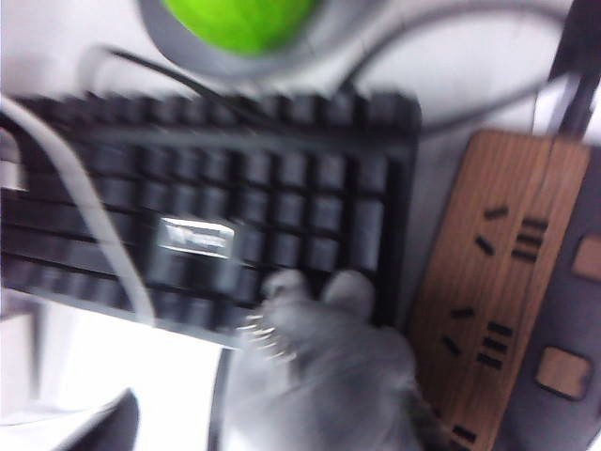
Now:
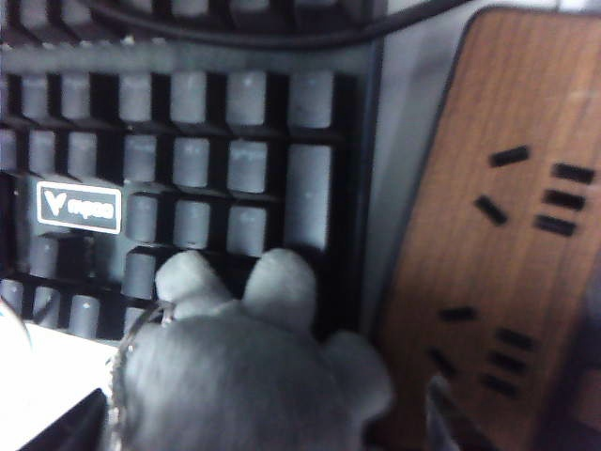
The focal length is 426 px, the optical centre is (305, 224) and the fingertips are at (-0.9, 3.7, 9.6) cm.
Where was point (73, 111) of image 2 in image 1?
[212, 174]
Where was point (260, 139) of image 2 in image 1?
[338, 197]
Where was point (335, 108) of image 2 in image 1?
[387, 180]
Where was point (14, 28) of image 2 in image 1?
[176, 121]
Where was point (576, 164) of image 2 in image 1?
[536, 220]
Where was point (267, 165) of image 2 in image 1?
[342, 213]
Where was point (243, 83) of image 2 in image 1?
[331, 163]
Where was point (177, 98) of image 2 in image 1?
[287, 170]
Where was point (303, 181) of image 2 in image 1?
[365, 224]
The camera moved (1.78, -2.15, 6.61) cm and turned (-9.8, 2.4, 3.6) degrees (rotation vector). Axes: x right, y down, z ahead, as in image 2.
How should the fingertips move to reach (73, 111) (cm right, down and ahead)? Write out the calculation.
Match in image 1: (212, 174)
Lens distortion: small
Corrected for the turn = (212, 174) rotated by (9.8, -2.4, -3.6) degrees = (184, 104)
Shift in x = 184 - 73 = 111 px
Pixels from centre = 184 - 305 = -121 px
Depth = (focal length · move right - pixels from centre · move ahead) / shift = (426 · 1.78 - (-121) · 6.61) / 111 = (758.28 - (-799.81)) / 111 = 1558.09 / 111 = 14.0 cm
Right of the camera = (x - centre x) · depth / focal length = (73 - 305) · 14.0 / 426 = -7.6 cm
Down from the camera = (y - centre y) · depth / focal length = (111 - 224) · 14.0 / 426 = -3.7 cm
From the fingertips = (right, down, depth) - fingertips = (-7.6, -3.7, 14.0) - (-0.9, 3.7, 9.6) = (-6.7, -7.4, 4.4) cm
Is that point where the fingertips would close? no
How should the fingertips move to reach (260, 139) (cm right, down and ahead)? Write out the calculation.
Match in image 1: (338, 197)
Lens distortion: small
Corrected for the turn = (338, 197) rotated by (9.8, -2.4, -3.6) degrees = (317, 121)
Shift in x = 317 - 260 = 57 px
Pixels from centre = 317 - 305 = 12 px
Depth = (focal length · move right - pixels from centre · move ahead) / shift = (426 · 1.78 - 12 · 6.61) / 57 = (758.28 - 79.32) / 57 = 678.96 / 57 = 11.9 cm
Right of the camera = (x - centre x) · depth / focal length = (260 - 305) · 11.9 / 426 = -1.3 cm
Down from the camera = (y - centre y) · depth / focal length = (139 - 224) · 11.9 / 426 = -2.4 cm
From the fingertips = (right, down, depth) - fingertips = (-1.3, -2.4, 11.9) - (-0.9, 3.7, 9.6) = (-0.4, -6.1, 2.3) cm
Is that point where the fingertips would close? no
